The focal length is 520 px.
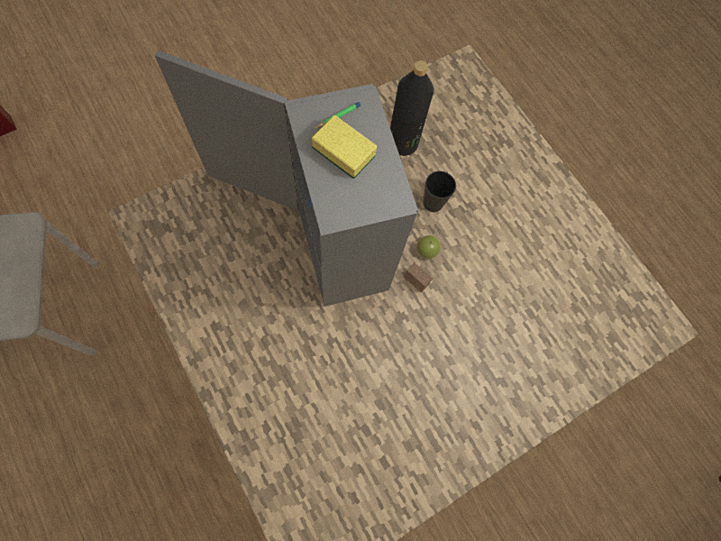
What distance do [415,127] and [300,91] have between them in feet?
4.583

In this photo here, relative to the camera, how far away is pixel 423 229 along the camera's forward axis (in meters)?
1.397

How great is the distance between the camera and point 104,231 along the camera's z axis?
227.4 cm

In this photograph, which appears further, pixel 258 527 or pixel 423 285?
pixel 258 527

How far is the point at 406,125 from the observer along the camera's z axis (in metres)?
1.336

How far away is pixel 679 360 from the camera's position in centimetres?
222.7

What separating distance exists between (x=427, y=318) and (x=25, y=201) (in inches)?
77.16

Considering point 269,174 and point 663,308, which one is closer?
point 269,174

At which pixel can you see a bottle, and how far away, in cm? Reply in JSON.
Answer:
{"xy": [411, 108], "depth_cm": 126.8}

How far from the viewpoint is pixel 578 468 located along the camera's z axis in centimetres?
206.0

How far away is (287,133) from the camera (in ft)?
3.468

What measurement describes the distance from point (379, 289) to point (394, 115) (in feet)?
1.473

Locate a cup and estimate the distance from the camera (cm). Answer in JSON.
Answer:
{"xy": [439, 188], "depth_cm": 140.2}

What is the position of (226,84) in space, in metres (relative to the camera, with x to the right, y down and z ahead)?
(-0.250, -0.348, 0.978)

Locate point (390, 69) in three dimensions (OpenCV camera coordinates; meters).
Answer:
(0.152, -1.013, 2.640)

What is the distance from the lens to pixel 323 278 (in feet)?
3.602

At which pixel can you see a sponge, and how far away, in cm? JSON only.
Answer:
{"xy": [343, 146], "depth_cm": 90.1}

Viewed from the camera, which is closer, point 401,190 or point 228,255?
point 401,190

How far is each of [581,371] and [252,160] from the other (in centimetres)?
95.1

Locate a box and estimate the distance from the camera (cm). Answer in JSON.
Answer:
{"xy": [417, 277], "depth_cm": 129.2}

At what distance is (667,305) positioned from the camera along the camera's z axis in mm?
1365
